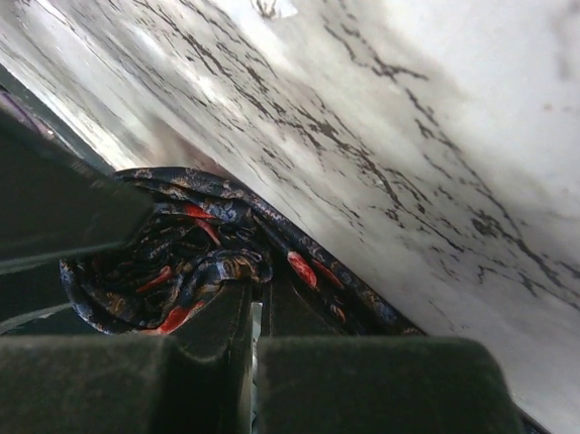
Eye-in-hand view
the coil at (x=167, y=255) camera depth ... 12 centimeters.
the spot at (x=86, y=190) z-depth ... 8 centimeters.
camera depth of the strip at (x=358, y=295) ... 11 centimeters.
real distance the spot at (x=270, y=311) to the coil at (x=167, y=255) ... 4 centimeters.
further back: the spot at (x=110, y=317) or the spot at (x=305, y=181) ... The spot at (x=110, y=317).
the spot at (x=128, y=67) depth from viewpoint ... 10 centimeters.
